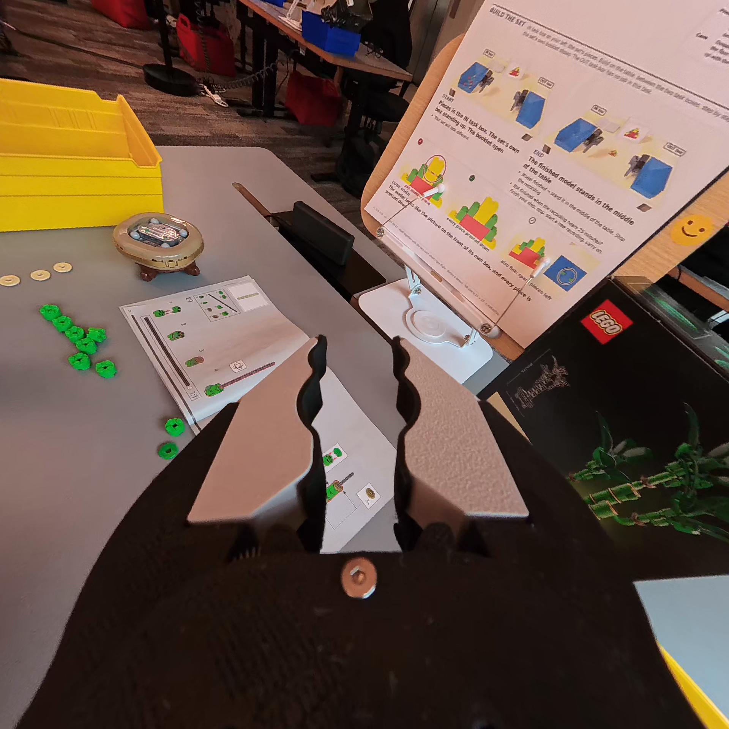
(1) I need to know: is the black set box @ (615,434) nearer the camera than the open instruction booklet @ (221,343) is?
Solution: yes
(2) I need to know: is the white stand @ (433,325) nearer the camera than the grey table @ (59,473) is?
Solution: no
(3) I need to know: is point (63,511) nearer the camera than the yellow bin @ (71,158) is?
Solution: yes
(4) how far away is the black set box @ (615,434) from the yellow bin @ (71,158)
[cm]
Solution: 65cm
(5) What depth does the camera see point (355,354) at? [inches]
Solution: 18in
